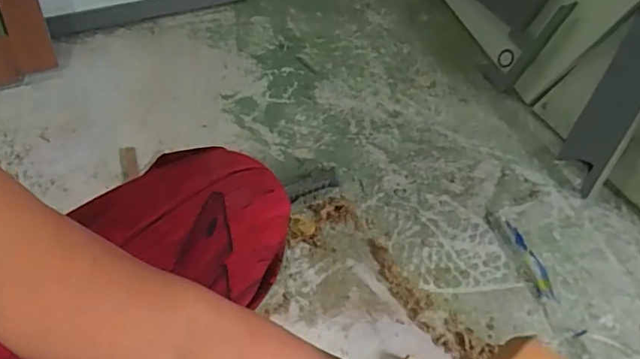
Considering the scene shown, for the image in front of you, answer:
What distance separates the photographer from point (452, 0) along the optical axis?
1101mm

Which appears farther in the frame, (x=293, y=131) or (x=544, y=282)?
(x=293, y=131)

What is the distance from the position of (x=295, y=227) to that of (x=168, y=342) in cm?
46.9

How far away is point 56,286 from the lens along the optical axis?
0.820 feet

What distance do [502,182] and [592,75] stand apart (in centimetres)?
23.4

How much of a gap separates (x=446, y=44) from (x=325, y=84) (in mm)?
257

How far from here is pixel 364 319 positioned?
73.3 cm

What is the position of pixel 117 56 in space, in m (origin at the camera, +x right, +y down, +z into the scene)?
(-0.382, -0.232, 0.938)

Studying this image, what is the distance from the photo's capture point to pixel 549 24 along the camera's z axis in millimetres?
951

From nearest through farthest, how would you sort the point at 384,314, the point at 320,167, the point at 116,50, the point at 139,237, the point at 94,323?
the point at 94,323
the point at 139,237
the point at 384,314
the point at 320,167
the point at 116,50

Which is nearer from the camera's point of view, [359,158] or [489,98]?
[359,158]

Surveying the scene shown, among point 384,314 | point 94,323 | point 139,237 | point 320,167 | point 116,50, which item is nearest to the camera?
point 94,323

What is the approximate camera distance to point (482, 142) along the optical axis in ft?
3.082

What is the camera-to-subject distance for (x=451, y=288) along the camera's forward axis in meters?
0.778

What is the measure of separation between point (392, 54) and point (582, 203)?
418 millimetres

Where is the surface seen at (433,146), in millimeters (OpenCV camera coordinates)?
(189, -57, 923)

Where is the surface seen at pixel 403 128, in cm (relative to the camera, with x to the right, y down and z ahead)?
(14.1, -8.9, 93.3)

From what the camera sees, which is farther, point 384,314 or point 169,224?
point 384,314

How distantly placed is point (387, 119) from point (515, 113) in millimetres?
239

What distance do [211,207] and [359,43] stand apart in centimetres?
72.5

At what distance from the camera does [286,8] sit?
1.064m

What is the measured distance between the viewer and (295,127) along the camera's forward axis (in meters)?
0.902

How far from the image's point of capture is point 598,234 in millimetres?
868
